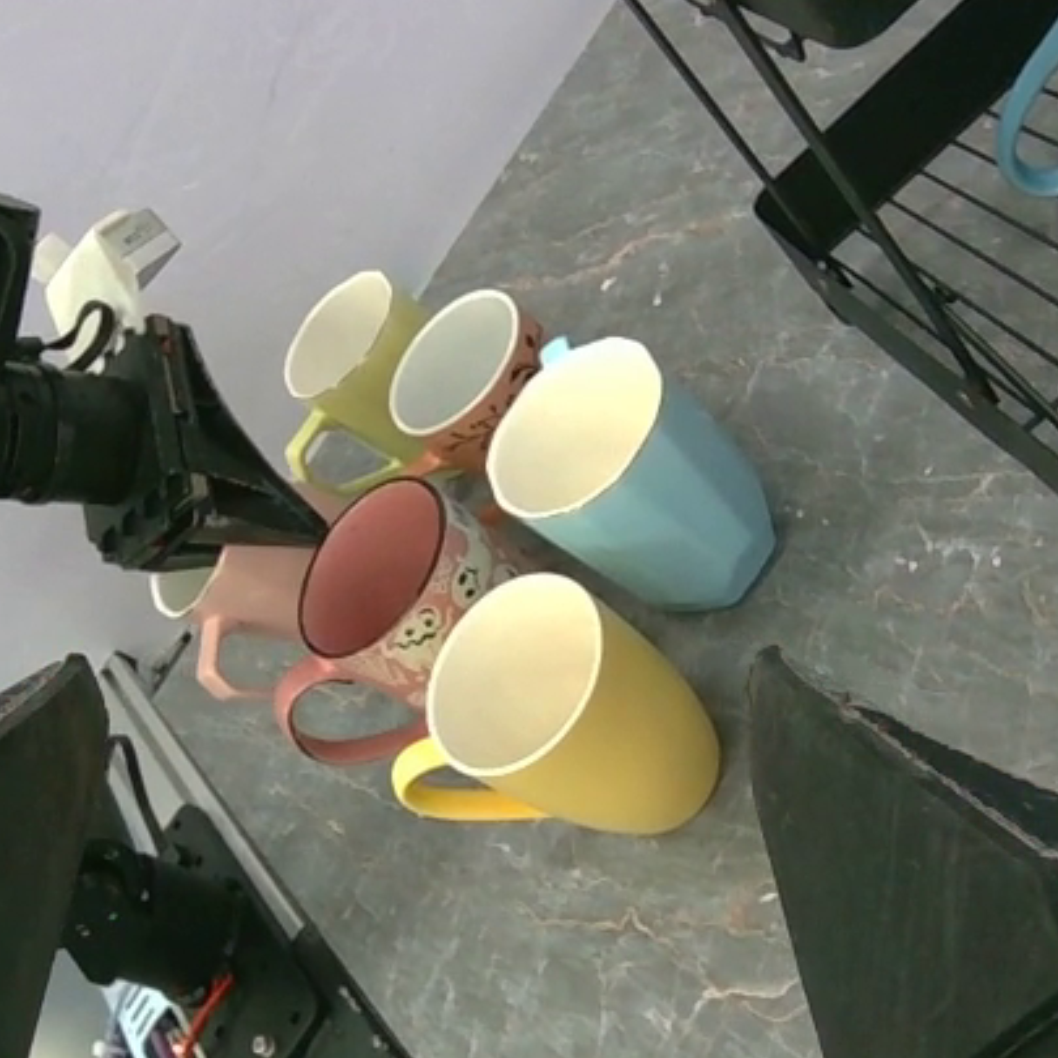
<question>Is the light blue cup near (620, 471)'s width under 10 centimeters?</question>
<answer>Yes</answer>
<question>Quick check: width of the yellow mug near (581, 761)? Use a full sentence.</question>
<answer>From the image, the width of the yellow mug near (581, 761) is estimated at 10.6 centimeters.</answer>
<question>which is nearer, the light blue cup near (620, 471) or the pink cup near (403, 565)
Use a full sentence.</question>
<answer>Of the light blue cup near (620, 471) and the pink cup near (403, 565), the lower depth value goes to the light blue cup.</answer>
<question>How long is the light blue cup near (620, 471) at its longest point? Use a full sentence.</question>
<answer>The span of the light blue cup near (620, 471) along its longest direction is 12.3 centimeters.</answer>
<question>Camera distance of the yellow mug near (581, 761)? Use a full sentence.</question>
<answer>The scene depth at the yellow mug near (581, 761) is 39.2 centimeters.</answer>
